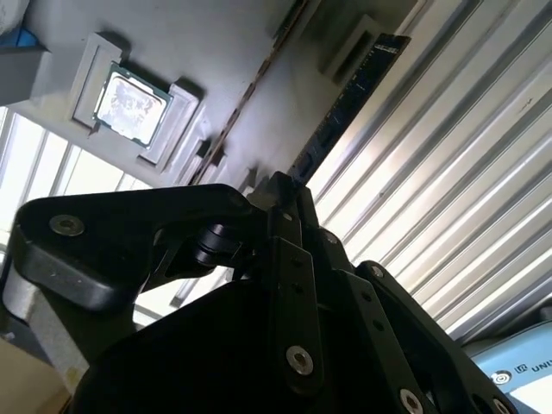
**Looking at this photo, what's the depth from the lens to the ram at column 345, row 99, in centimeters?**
approximately 14.4 cm

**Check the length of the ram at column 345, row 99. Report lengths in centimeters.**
approximately 7.2 cm

